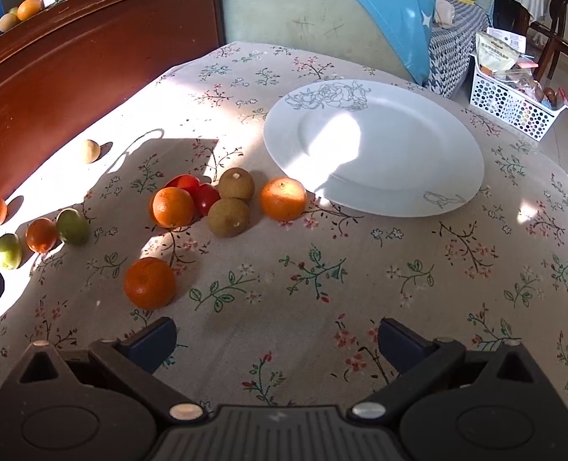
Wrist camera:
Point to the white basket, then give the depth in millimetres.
510,105, 885 mm
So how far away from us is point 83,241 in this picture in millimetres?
From the lens, point 83,241 is about 210 mm away.
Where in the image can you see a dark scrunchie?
There isn't a dark scrunchie in this view.
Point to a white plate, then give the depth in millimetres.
372,146, 268 mm
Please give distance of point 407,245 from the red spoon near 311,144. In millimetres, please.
I can't answer that: there isn't a red spoon in the photo.
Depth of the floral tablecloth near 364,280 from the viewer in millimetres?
The camera is separated from the floral tablecloth near 364,280 by 191 mm.
